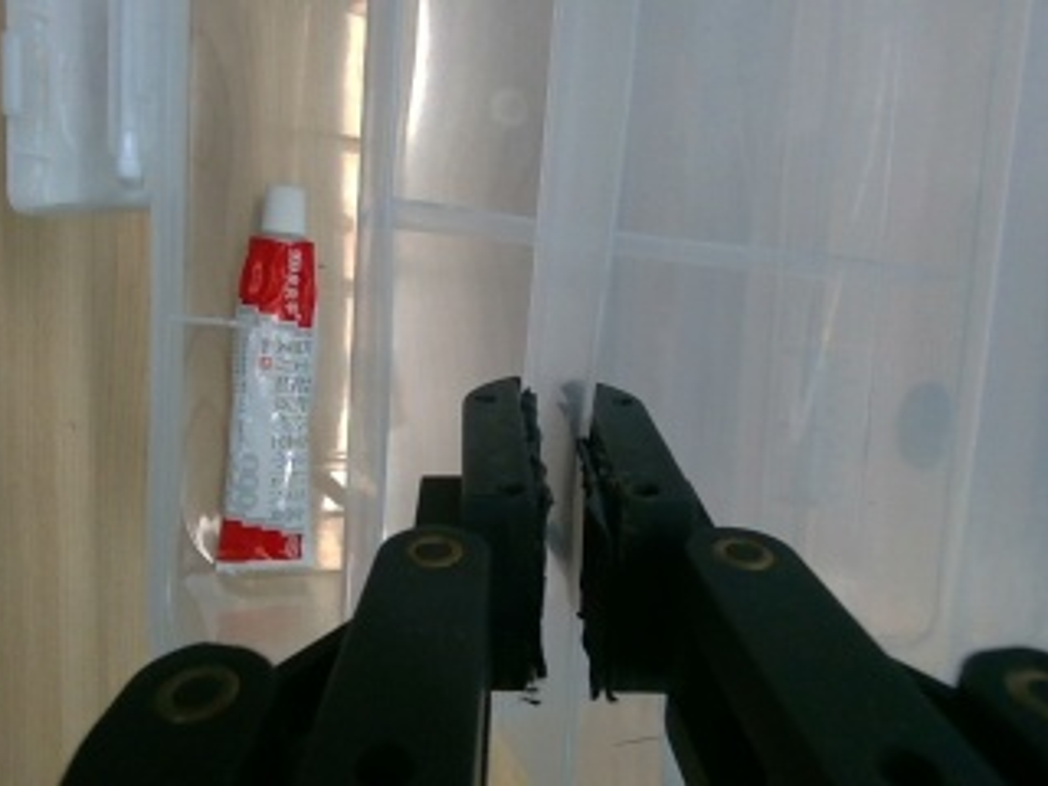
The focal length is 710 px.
How much does the red-and-white tube seen at [270, 401] measure along its longest side in inches?
approximately 4.9 inches
What width must the gripper clear to close on the red-and-white tube seen at [270, 401] in inches?
approximately 1.0 inches
I'd like the distance from the camera to the red-and-white tube seen at [270, 401]. Measure in inches.
approximately 9.3 inches
